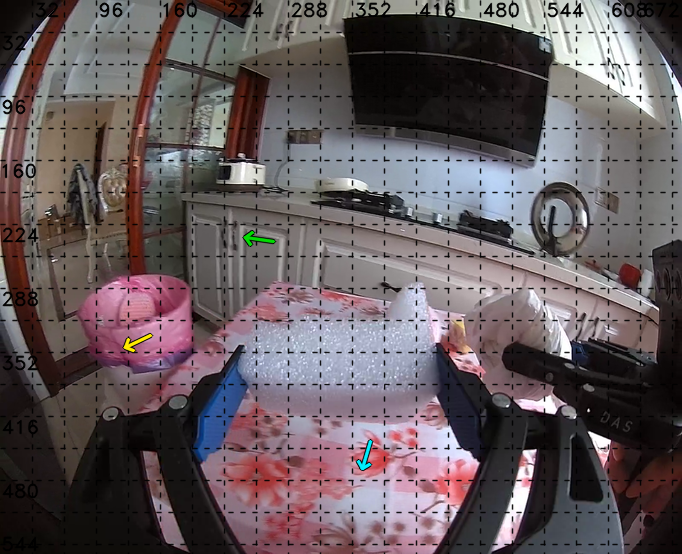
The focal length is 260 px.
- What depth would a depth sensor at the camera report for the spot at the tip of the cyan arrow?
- 242 millimeters.
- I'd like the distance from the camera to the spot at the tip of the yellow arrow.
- 285 millimeters.
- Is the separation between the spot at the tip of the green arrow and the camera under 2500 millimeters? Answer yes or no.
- Yes.
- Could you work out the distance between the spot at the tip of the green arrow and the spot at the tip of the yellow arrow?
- 804 millimeters.
